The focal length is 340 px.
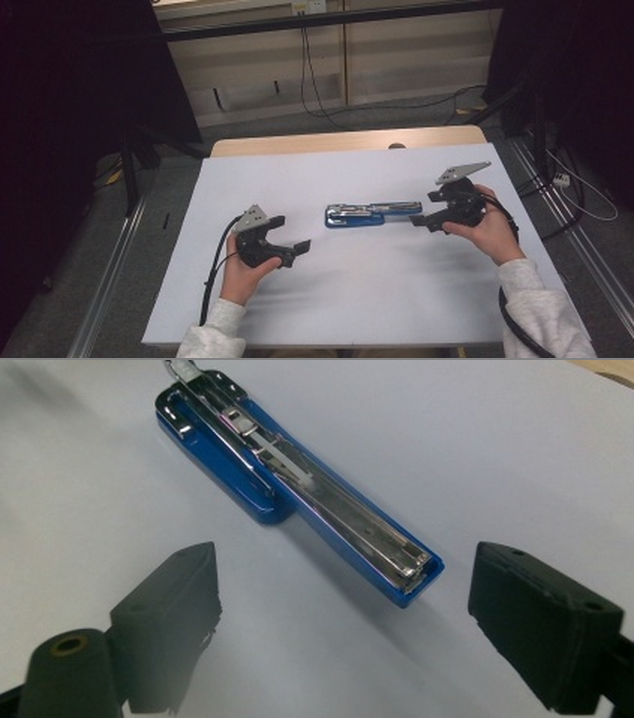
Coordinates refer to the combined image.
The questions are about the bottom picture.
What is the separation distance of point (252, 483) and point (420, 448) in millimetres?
106

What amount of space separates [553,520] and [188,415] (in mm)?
221

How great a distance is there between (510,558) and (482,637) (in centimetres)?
8.4

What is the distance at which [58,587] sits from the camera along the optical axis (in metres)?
0.178

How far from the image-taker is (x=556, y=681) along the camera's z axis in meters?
0.070

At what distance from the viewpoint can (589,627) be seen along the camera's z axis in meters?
0.065

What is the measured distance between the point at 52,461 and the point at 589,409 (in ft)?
1.173

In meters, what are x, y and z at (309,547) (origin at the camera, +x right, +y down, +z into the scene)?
(-0.004, 0.005, 0.182)

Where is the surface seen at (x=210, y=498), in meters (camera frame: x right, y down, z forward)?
(-0.064, -0.024, 0.202)

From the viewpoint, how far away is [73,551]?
0.188m

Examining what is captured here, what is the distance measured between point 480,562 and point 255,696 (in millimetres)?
108

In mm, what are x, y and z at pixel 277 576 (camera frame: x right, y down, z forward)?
(-20, 19, 174)

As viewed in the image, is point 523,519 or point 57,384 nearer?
point 523,519

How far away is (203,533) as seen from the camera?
0.623 ft

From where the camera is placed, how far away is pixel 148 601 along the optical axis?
6.8 cm

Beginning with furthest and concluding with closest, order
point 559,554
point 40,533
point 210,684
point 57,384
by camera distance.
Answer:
point 57,384
point 40,533
point 559,554
point 210,684

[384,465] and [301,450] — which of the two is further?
[384,465]

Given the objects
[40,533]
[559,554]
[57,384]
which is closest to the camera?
[559,554]

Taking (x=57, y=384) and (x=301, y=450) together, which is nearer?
(x=301, y=450)

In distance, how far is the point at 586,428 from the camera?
0.703 ft

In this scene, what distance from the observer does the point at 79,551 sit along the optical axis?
7.41 inches

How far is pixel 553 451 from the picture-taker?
8.12 inches

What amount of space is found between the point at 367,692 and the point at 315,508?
0.084 metres
